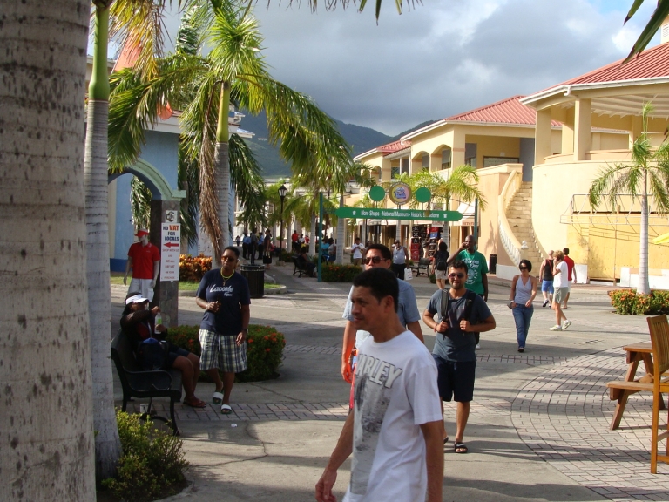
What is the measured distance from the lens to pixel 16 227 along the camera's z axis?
2.88 m

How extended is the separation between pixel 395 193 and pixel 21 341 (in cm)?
2967

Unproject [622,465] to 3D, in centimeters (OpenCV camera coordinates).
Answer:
(238, 177, 646)

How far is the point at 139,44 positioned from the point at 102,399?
4518 mm

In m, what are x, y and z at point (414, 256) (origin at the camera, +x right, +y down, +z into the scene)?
(4.52, 0.32, 44.49)

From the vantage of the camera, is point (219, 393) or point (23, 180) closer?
point (23, 180)

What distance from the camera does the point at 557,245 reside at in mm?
32575

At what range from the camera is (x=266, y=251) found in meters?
35.8

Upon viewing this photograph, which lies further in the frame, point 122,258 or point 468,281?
point 122,258

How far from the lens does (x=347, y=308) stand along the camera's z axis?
6265mm

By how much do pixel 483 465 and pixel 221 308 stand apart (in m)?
2.90

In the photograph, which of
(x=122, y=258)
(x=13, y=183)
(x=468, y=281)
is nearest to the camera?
(x=13, y=183)

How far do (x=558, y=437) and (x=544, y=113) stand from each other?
1218 inches

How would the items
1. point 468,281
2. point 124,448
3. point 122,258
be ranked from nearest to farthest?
point 124,448 → point 468,281 → point 122,258

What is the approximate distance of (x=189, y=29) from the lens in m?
20.2

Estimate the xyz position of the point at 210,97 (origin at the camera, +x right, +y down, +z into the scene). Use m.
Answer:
(-2.07, -2.56, 13.10)

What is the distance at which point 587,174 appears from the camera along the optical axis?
1248 inches

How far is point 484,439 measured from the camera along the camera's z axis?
7191 millimetres

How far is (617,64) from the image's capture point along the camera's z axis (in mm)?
35823

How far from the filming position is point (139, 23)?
8.10 m

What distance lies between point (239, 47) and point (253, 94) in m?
1.11

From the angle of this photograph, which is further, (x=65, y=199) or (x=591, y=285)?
(x=591, y=285)

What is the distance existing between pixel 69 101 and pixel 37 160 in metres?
0.29
